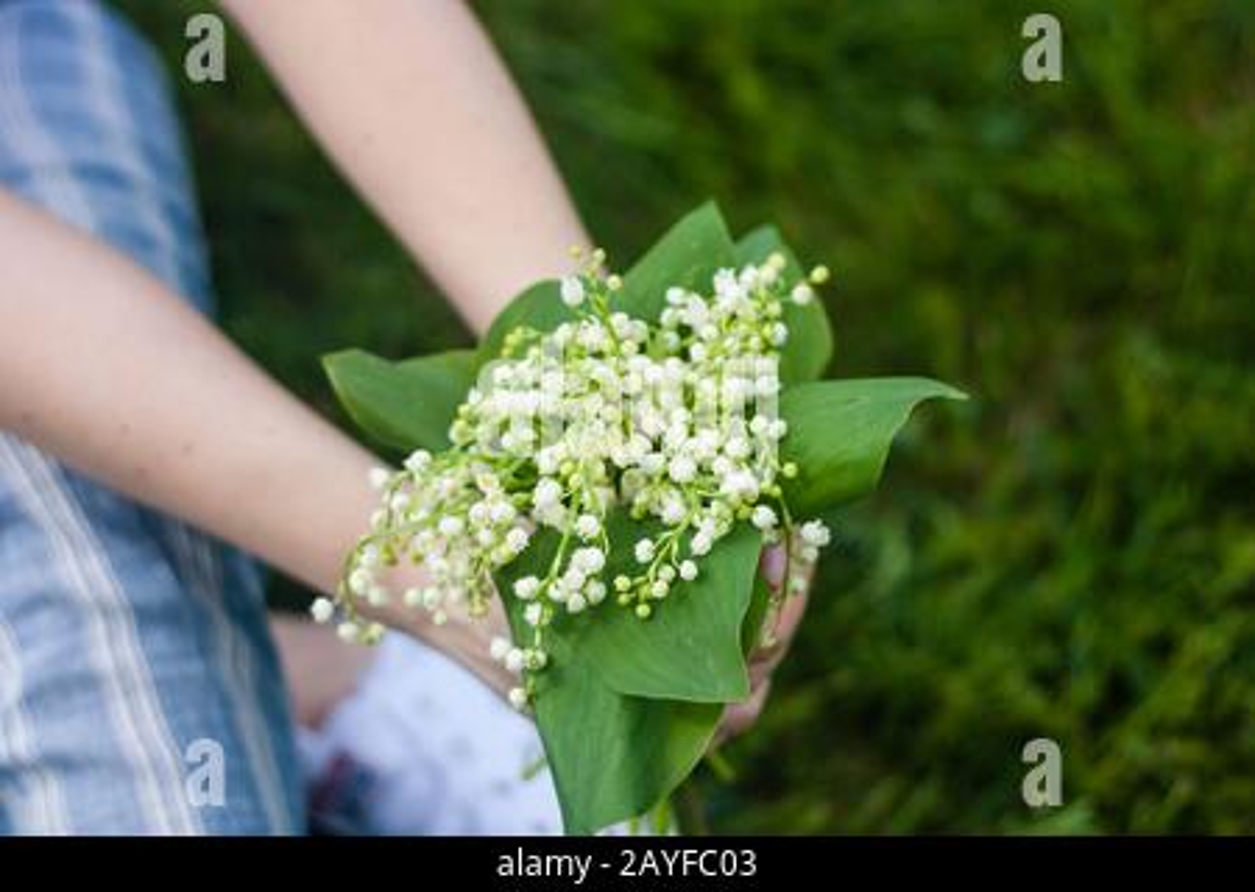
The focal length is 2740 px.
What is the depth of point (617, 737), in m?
0.905
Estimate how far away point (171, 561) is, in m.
1.110
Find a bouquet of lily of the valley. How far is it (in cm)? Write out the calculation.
Location: (623, 494)
Edges: (511, 701), (773, 232)
Size in pixels = √((773 − 511)² + (701 − 232)²) = 537 px
Actual size ≈ 17.5 cm
Distance from the camera = focal length × actual size ÷ size in pixels = 2740 × 17.5 ÷ 537 = 89.3 cm
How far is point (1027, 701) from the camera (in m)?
1.323
